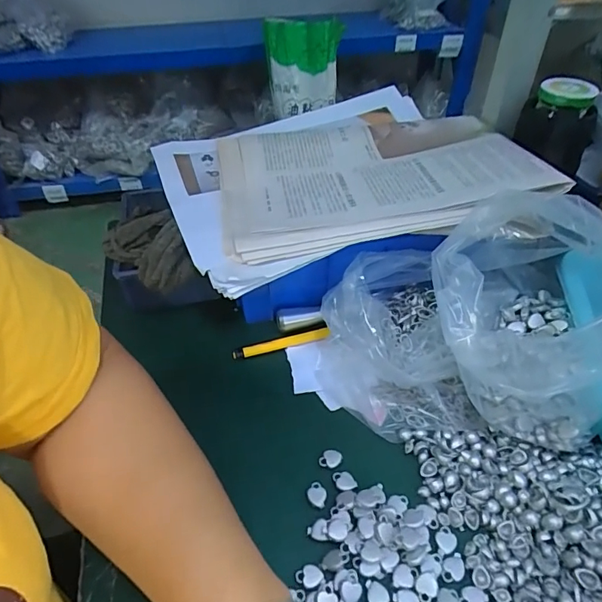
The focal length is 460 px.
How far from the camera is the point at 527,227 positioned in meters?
0.38

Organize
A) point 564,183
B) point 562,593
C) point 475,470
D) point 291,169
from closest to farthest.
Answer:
point 562,593, point 475,470, point 564,183, point 291,169

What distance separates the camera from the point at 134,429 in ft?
0.81

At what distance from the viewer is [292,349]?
0.41 m

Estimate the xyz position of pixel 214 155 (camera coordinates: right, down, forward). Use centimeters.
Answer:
(-9.1, -15.3, 48.5)

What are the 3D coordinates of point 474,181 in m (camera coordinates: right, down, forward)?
(0.145, -0.100, 0.385)

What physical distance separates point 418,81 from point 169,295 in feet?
5.17

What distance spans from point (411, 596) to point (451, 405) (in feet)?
0.46

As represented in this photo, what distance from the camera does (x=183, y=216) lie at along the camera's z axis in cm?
42.2

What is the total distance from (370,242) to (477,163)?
5.18 inches

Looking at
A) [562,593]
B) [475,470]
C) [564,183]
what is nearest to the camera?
[562,593]

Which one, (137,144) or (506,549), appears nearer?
(506,549)

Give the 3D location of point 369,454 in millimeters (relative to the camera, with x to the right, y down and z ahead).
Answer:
(51, 114, 342)

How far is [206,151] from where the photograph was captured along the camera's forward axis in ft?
1.61

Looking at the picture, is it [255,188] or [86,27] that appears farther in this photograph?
[86,27]

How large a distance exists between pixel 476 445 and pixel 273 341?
183 mm

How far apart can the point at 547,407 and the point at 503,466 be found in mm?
52

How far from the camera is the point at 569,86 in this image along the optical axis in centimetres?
41.0

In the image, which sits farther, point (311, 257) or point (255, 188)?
point (255, 188)

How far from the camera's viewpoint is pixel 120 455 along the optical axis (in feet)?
0.77

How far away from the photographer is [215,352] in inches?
16.29

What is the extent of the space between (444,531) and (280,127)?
412mm

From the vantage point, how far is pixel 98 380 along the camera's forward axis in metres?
0.26
